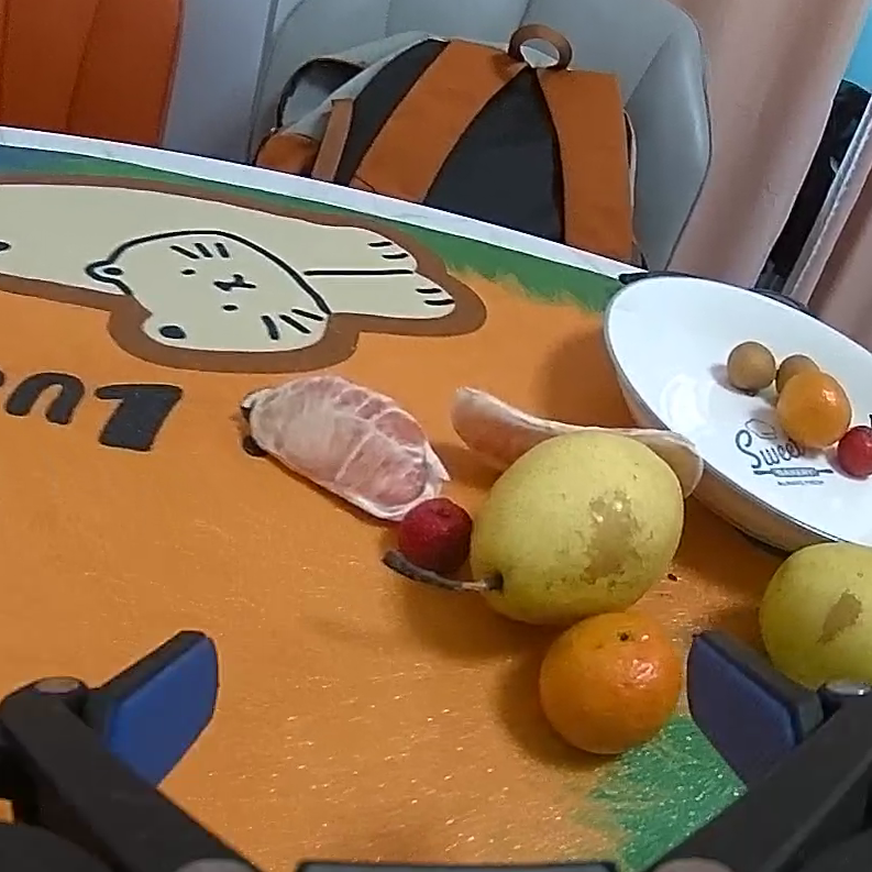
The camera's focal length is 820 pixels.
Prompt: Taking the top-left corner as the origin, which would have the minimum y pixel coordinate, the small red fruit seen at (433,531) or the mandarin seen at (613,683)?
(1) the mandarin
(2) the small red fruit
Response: (2) the small red fruit

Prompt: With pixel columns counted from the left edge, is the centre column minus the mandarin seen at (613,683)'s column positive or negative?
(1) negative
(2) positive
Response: (1) negative

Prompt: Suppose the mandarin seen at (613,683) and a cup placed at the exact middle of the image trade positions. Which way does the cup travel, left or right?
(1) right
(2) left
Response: (1) right

